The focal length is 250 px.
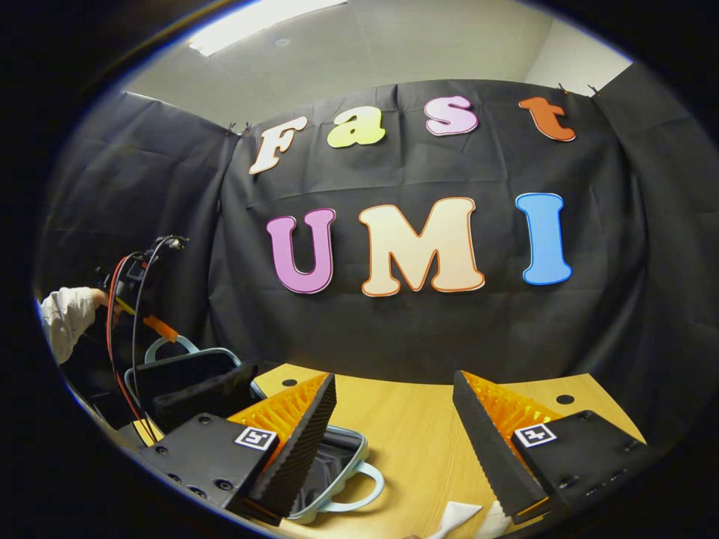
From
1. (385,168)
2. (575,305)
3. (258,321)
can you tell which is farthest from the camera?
(258,321)

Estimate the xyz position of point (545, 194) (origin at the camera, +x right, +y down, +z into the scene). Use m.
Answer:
(0.583, -0.286, 0.561)

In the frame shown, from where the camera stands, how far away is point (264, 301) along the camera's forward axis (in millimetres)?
901

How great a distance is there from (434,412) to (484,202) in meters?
0.721

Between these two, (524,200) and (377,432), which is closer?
(377,432)

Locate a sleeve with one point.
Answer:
[64,323]

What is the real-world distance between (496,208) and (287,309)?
0.828 meters

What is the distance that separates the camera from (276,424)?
3.34 inches

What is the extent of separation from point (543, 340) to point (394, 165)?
0.836m

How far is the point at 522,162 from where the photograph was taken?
0.597 metres

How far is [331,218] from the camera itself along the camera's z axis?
80.2cm

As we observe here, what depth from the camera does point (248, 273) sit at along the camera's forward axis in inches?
36.30

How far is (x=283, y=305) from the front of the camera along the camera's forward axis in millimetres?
872

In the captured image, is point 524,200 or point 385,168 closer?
point 524,200

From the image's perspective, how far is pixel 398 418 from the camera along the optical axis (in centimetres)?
50.1

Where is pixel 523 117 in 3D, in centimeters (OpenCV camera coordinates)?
(59.8, -68.9, 57.9)

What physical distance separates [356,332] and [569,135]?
1193 millimetres

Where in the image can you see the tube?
[456,516]

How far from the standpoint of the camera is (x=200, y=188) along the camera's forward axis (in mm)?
900
